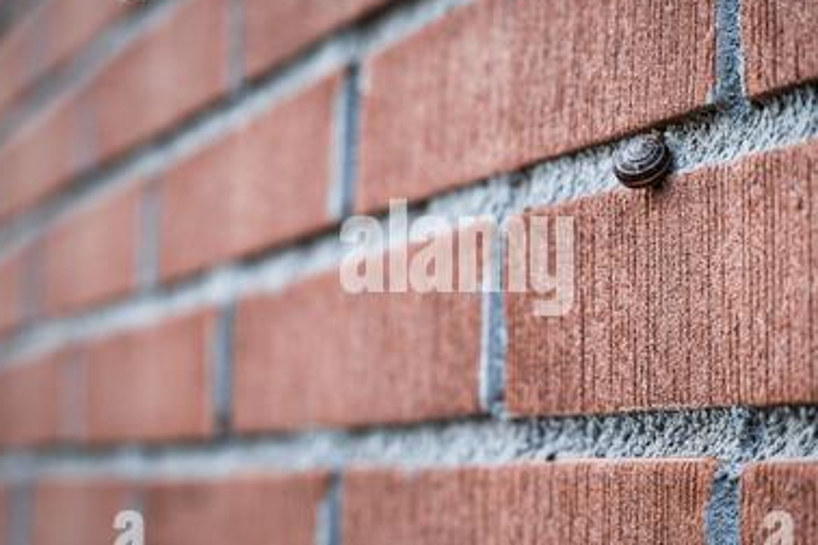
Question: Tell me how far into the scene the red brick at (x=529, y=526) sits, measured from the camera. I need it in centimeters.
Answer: It's roughly 70cm from the lens.

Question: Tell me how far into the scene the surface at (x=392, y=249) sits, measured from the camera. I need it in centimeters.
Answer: It's roughly 79cm from the lens.

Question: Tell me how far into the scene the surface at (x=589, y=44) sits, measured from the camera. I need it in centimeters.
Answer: It's roughly 69cm from the lens.

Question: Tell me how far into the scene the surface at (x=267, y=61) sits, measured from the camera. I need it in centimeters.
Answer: It's roughly 90cm from the lens.

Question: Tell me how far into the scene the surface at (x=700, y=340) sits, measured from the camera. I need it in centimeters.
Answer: It's roughly 64cm from the lens.

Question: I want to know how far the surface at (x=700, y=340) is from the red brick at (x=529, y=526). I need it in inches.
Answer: Best guess: 4in.

